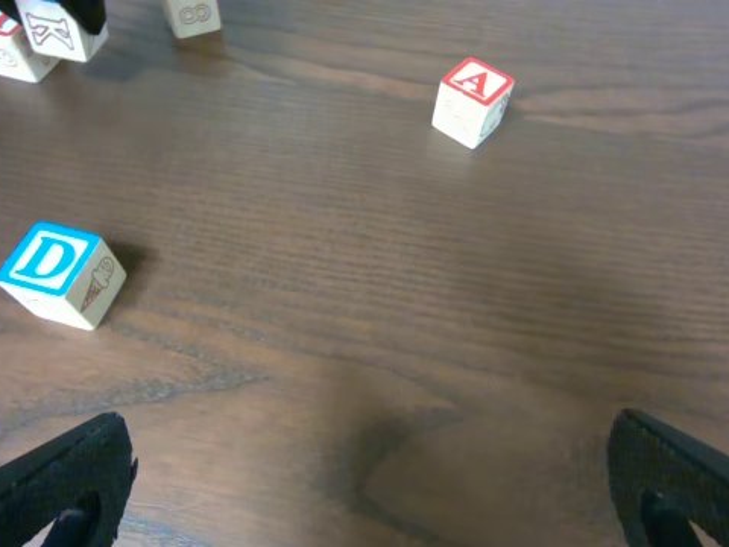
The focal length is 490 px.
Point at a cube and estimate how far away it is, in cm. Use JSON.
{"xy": [59, 274], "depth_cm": 18.9}
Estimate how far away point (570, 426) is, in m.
0.199
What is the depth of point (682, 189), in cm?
26.8
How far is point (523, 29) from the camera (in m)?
0.337
